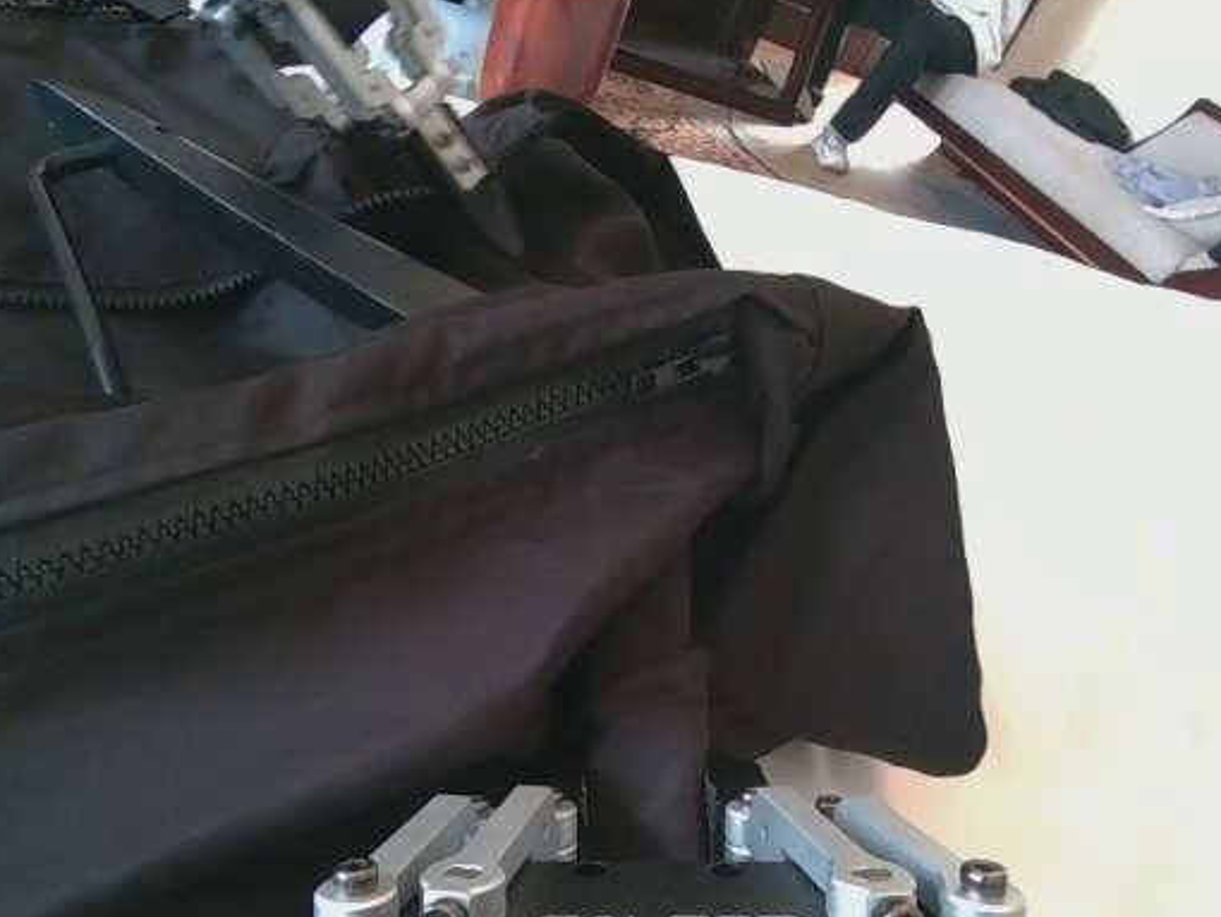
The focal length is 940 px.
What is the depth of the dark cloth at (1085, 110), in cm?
352.5
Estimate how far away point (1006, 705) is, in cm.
34.0
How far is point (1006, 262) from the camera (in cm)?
74.0
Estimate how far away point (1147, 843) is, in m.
0.320
